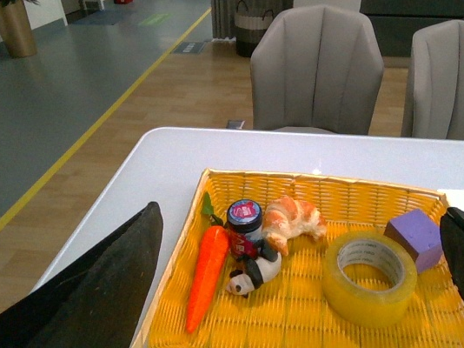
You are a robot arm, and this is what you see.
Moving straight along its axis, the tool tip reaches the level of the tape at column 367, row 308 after 6.5 in.
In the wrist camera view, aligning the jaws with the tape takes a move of 4.2 in right and 11.2 in down.
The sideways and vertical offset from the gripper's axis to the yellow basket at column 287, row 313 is 0.7 in right and 12.6 in down.
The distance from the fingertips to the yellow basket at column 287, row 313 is 14.5 in.
